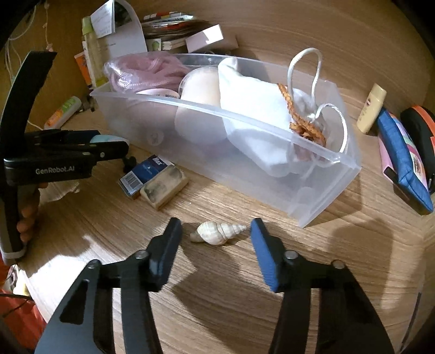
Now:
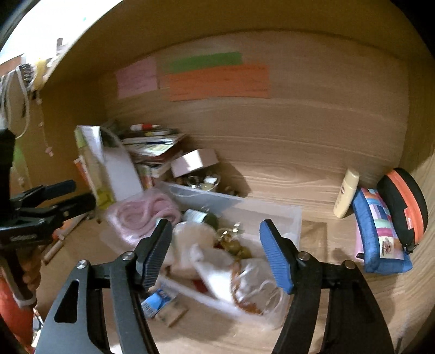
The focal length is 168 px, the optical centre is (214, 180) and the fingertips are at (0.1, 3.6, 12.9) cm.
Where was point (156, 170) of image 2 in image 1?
[169, 42]
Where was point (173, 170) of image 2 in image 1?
[188, 45]
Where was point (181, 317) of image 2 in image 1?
[176, 194]
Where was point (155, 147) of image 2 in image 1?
[171, 21]
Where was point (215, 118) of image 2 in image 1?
[236, 5]
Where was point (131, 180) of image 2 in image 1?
[139, 50]
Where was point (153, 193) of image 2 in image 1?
[162, 55]
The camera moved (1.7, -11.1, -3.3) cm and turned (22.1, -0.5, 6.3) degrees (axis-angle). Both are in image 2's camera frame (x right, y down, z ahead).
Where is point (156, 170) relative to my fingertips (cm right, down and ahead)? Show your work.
In image 1: (169, 42)
Lens distortion: too large to triangulate
Estimated depth ≈ 30.9 cm
Right of the camera ≈ -11.2 cm
Down from the camera ≈ -2.1 cm
Offset = (right, down, depth) − fingertips = (-11.2, -2.1, 30.9) − (0.1, 3.6, 12.9) = (-11.3, -5.7, 18.0) cm
Would the fingertips close on that exact spot? no
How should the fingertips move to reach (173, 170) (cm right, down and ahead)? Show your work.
In image 1: (188, 45)
Lens distortion: too large to triangulate
Estimated depth ≈ 33.2 cm
Right of the camera ≈ -8.4 cm
Down from the camera ≈ -2.2 cm
Offset = (right, down, depth) − fingertips = (-8.4, -2.2, 33.2) − (0.1, 3.6, 12.9) = (-8.5, -5.8, 20.3) cm
Would the fingertips close on that exact spot? no
